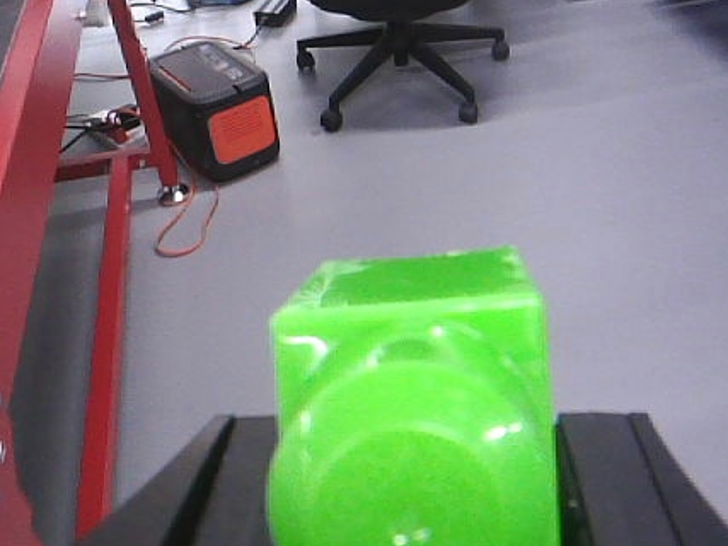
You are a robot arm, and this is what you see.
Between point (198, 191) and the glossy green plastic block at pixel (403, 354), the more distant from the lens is point (198, 191).
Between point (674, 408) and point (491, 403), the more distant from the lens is point (674, 408).
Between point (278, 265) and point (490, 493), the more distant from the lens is point (278, 265).
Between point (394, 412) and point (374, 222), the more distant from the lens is point (374, 222).
